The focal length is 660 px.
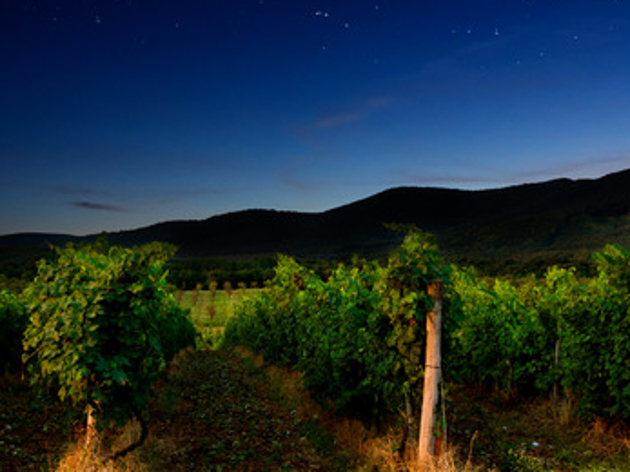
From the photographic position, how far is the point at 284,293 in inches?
926

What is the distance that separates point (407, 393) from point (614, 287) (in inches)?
187

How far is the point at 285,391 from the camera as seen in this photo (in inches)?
757

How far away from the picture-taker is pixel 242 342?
38.4 meters

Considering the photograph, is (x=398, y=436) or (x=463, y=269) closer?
(x=398, y=436)

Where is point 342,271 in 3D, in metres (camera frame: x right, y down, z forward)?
(0.81, 0.98, 18.57)

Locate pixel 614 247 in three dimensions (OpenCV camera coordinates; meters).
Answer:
(5.33, 0.22, 11.35)

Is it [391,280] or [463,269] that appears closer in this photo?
[391,280]

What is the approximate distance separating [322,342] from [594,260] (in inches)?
238

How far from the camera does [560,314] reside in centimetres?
1392

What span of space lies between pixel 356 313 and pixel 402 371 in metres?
3.01

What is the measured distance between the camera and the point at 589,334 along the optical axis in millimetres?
12335

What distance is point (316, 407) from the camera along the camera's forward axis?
16.2 metres

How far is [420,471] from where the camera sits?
9.03 metres

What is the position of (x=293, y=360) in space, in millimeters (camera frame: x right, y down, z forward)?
(-604, 3864, 21105)

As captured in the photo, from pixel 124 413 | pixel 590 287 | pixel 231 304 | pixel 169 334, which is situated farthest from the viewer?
pixel 231 304

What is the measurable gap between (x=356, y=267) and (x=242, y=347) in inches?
911

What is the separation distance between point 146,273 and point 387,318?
3604mm

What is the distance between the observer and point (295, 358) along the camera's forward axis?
817 inches

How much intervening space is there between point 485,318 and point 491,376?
1867 mm

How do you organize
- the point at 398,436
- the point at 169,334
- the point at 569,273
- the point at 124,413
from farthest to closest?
the point at 169,334 > the point at 569,273 > the point at 398,436 > the point at 124,413

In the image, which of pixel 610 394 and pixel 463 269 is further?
pixel 463 269

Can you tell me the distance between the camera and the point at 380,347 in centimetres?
1068
